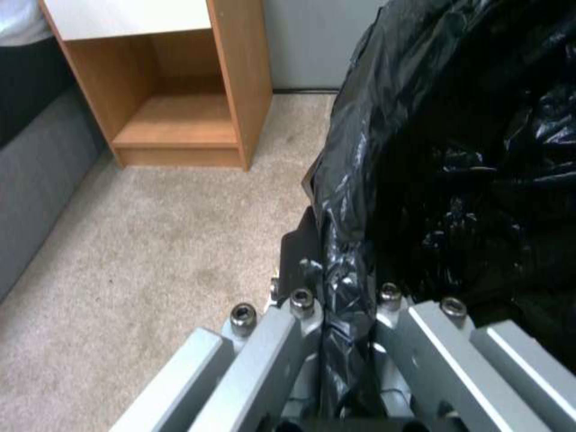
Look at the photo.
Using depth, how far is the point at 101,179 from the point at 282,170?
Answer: approximately 519 mm
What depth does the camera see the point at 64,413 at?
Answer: approximately 465 mm
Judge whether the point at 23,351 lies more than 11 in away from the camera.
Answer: yes
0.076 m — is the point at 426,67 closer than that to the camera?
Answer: no
